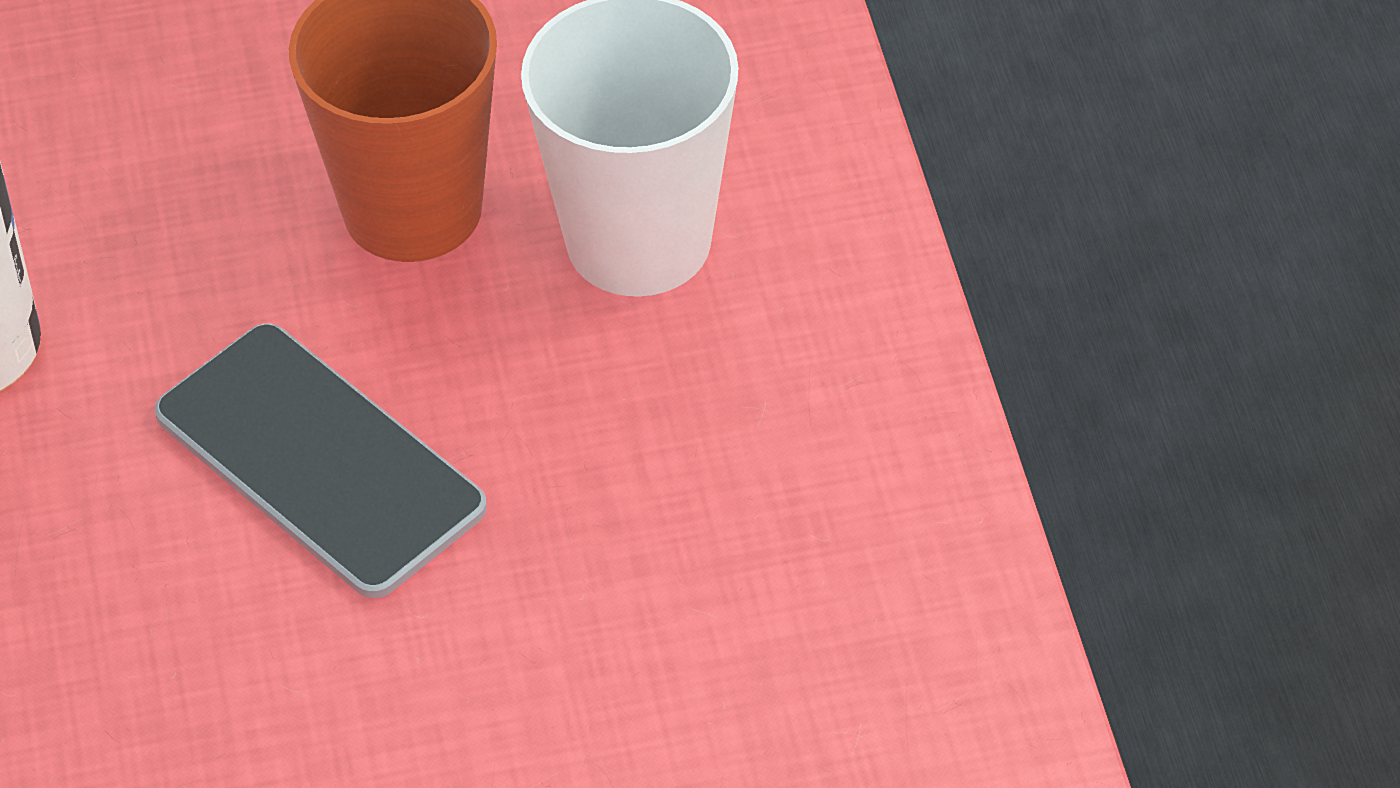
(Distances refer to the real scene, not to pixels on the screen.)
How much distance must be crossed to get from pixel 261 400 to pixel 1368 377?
4.490ft

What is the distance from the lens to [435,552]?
1641mm

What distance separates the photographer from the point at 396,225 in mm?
1718

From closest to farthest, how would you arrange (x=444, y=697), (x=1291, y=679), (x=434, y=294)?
(x=444, y=697)
(x=434, y=294)
(x=1291, y=679)

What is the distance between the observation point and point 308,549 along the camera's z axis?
5.396ft

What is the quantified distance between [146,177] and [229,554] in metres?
0.21

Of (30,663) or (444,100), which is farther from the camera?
(444,100)

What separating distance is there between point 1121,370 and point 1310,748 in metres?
0.34

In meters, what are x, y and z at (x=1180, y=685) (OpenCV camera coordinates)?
(0.328, 0.199, 2.719)

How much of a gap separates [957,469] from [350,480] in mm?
254

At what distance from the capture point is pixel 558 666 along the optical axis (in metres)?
1.61

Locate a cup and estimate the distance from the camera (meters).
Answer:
(633, 101), 1.728 meters

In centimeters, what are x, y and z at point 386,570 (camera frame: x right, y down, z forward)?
(-12.8, 7.2, 163.1)

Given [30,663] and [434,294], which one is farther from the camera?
[434,294]

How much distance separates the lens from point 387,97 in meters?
1.75

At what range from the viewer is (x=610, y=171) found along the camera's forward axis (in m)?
1.65

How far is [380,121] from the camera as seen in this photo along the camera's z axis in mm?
1653

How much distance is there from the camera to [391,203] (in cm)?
170.4
